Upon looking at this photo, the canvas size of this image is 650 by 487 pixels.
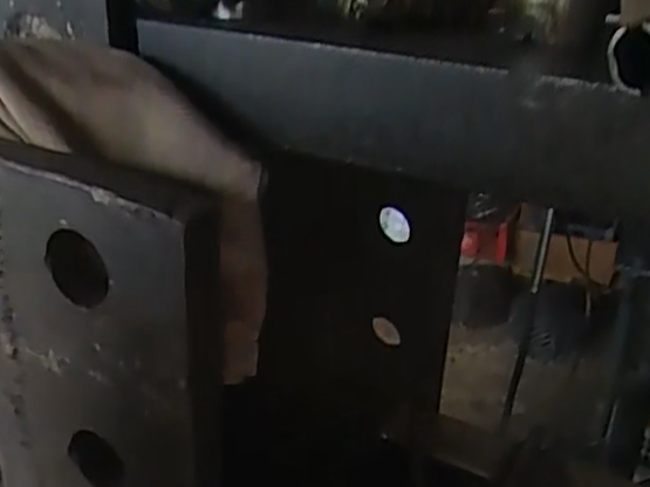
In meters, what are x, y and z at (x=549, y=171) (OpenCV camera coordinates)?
(0.081, -0.026, 0.266)

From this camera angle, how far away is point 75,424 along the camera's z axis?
0.321 meters

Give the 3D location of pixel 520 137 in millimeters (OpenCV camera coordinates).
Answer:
(70, -38, 266)

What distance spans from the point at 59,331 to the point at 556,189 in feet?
0.662

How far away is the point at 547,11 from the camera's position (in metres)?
0.307

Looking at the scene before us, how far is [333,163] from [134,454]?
14.8 cm

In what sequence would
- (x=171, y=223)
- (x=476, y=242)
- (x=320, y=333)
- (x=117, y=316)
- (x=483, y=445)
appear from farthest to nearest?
(x=476, y=242) > (x=320, y=333) > (x=483, y=445) > (x=117, y=316) > (x=171, y=223)

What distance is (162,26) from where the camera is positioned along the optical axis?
0.322 m

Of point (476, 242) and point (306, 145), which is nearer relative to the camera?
point (306, 145)

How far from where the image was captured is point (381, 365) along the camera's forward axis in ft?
2.013

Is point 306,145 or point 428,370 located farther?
point 428,370

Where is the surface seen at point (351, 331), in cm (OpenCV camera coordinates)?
(2.2, 7.2, 60.4)

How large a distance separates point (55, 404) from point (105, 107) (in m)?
0.130

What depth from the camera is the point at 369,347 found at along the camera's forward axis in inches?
24.04

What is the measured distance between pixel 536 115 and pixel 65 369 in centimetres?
21.2

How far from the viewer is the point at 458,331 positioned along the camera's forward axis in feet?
8.044

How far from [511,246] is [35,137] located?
2.421 meters

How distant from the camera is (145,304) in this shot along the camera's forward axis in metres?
0.267

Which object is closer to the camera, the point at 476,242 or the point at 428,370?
the point at 428,370

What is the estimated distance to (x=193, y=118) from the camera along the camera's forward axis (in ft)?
1.000

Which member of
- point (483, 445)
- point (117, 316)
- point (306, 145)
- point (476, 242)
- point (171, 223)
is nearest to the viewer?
point (171, 223)

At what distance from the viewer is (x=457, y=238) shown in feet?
1.832

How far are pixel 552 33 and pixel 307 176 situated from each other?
11.8 centimetres
